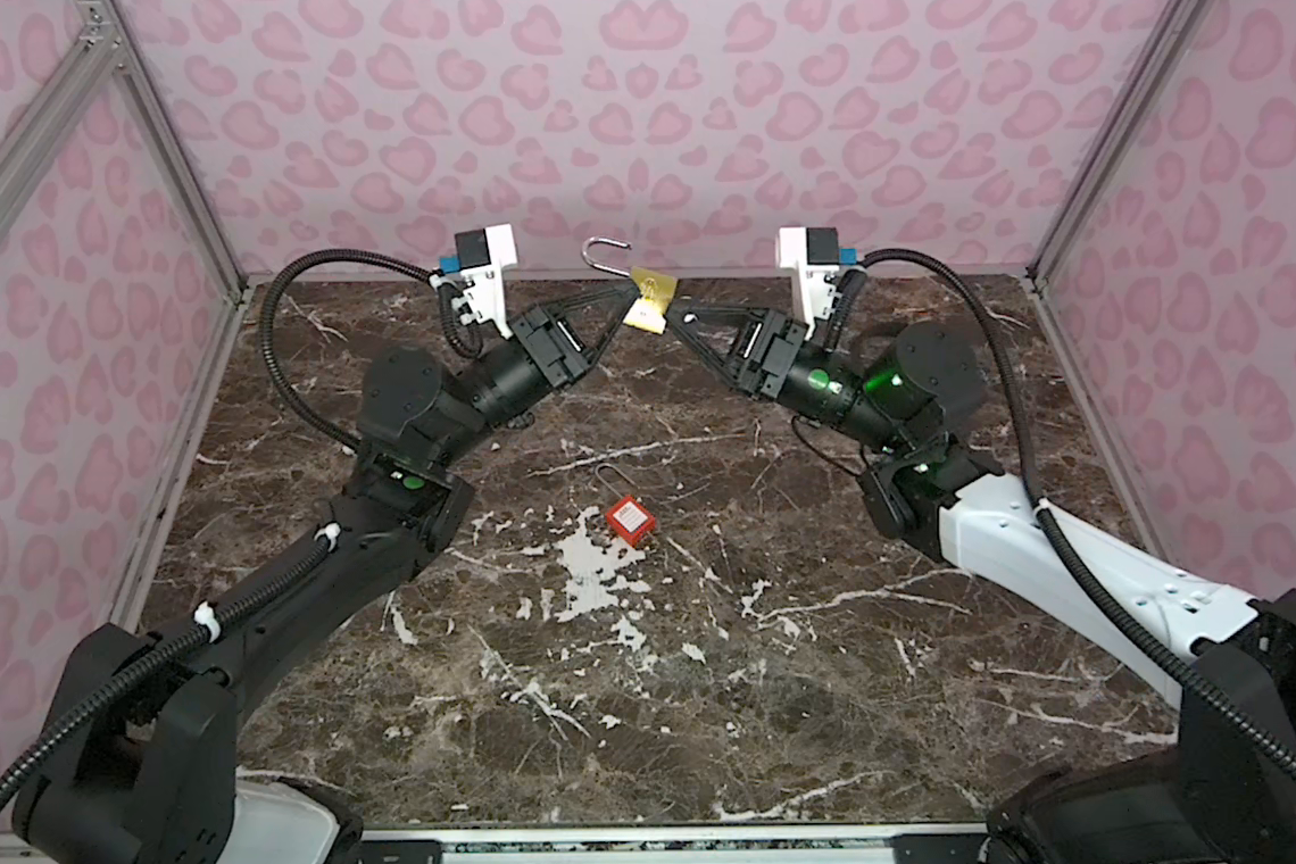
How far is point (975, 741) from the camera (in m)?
0.828
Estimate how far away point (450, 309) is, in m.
0.651
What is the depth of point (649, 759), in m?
0.820
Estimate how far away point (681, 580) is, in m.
0.936
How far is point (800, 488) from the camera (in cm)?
101.0
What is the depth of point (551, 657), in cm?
88.3
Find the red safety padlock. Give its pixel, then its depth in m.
(629, 518), 0.960 m
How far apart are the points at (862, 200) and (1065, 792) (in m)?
0.769
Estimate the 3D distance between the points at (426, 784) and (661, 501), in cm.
38.3
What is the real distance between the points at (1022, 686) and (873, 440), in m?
0.406
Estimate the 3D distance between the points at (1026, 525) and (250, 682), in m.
0.484
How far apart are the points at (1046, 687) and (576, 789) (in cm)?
48.2
